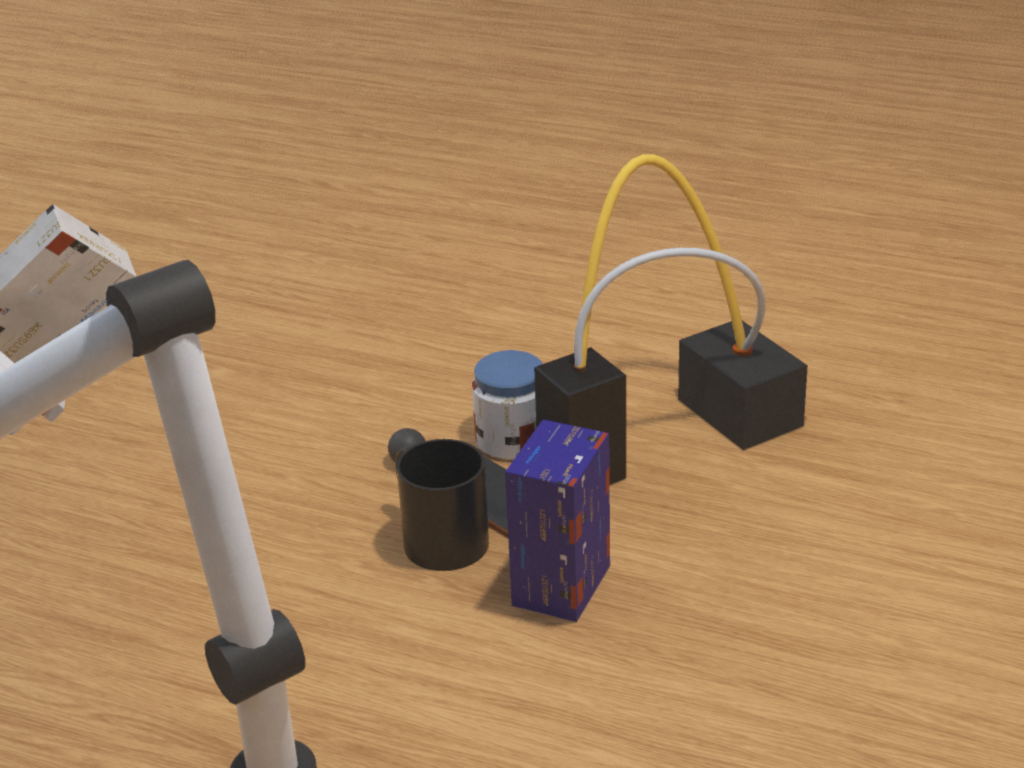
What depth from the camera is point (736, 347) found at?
1.883m

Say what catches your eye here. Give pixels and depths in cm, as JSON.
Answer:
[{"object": "jar", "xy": [504, 402], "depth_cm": 182.6}, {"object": "mug", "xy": [443, 513], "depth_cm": 167.6}]

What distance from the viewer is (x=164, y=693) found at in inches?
62.18

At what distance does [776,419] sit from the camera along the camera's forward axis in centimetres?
187.4

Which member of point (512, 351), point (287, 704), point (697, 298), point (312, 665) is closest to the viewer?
point (287, 704)

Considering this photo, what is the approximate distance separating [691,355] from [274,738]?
2.335 feet

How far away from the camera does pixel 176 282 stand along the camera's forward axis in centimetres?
125.4

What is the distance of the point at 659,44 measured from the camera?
2876 millimetres

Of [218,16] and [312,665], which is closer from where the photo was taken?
[312,665]

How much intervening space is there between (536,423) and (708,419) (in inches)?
8.48

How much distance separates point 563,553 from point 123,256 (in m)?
0.497

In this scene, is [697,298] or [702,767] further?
[697,298]

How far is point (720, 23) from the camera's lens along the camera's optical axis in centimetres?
294.6

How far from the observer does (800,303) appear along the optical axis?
2134 millimetres

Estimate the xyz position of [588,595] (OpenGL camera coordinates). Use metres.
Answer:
(0.074, -0.206, -1.660)

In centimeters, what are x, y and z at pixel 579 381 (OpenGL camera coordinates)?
(6.9, 0.3, -175.1)

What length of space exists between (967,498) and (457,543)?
1.765 ft

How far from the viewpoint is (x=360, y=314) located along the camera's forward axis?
215.2cm
